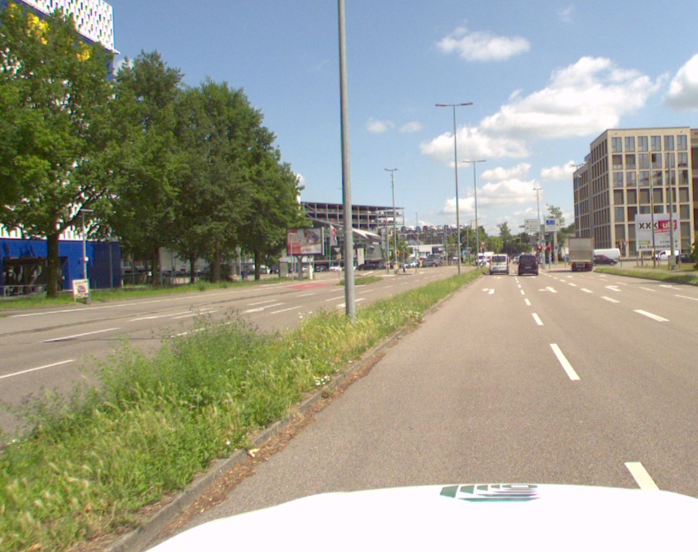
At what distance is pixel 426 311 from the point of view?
54.9 feet

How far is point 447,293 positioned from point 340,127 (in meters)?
13.1

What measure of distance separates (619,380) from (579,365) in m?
1.13

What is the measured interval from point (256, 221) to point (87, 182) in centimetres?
2541

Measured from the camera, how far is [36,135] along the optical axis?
94.5 ft

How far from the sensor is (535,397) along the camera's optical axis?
628 centimetres

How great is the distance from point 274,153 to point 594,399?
69.6 metres

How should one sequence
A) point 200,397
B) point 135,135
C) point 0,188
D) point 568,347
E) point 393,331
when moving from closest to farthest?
1. point 200,397
2. point 568,347
3. point 393,331
4. point 0,188
5. point 135,135

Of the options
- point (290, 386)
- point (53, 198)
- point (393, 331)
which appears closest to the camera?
point (290, 386)

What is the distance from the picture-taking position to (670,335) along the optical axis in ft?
33.9

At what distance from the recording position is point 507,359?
343 inches

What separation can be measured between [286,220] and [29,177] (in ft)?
124

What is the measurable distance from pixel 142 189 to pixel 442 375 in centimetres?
4069

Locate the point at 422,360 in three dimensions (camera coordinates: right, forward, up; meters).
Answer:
(1.19, 9.09, -1.27)

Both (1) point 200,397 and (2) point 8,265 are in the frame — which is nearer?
(1) point 200,397

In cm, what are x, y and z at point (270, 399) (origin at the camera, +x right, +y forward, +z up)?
(-67, 605, -115)

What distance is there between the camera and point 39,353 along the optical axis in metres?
13.6

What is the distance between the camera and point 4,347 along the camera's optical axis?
16.6 m

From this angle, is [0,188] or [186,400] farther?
[0,188]

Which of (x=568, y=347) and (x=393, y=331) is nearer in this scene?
(x=568, y=347)

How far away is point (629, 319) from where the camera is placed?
13244 mm

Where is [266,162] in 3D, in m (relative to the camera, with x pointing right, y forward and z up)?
(-7.41, 62.87, 11.21)

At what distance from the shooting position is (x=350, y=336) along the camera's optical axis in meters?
10.2
